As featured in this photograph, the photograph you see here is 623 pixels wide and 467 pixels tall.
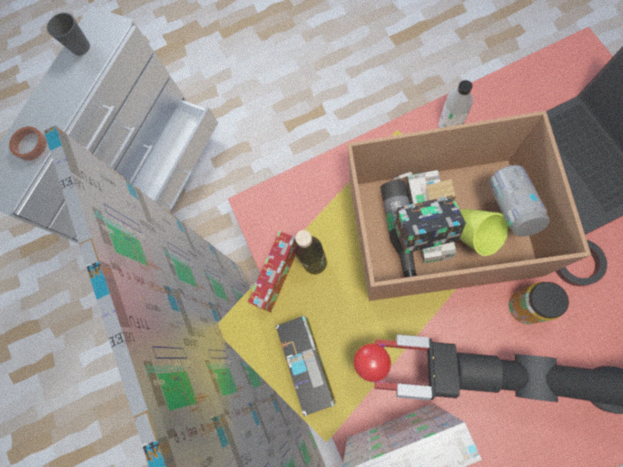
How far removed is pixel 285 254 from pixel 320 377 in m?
0.276

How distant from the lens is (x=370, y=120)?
6.198 feet

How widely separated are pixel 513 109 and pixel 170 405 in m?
1.040

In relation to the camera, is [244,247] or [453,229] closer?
[453,229]

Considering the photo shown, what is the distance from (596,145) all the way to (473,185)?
307mm

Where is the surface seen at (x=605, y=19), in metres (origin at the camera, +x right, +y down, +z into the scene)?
(1.256, -0.916, 1.901)

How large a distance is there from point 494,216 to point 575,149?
34.6 centimetres

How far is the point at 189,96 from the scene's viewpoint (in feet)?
6.614

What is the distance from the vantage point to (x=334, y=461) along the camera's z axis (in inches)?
61.03

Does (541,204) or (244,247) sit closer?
(541,204)

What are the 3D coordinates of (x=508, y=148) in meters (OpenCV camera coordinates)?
(0.453, -0.196, 1.025)

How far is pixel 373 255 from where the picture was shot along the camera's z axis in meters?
1.068

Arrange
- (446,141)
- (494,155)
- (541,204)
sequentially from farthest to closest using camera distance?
(494,155)
(446,141)
(541,204)

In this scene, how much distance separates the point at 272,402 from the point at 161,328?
0.612 m

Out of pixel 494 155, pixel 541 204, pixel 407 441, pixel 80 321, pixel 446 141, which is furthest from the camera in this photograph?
pixel 80 321

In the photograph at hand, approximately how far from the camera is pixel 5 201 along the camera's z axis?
3.988 feet

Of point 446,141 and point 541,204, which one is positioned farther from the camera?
point 446,141

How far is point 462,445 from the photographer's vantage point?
2.204ft

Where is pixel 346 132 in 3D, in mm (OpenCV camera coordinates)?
(147, -427, 1885)

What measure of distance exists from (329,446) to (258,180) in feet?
3.469

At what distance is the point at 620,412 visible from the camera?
0.898m

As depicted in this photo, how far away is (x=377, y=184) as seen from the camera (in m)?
1.115

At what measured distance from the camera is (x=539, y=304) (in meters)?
0.875
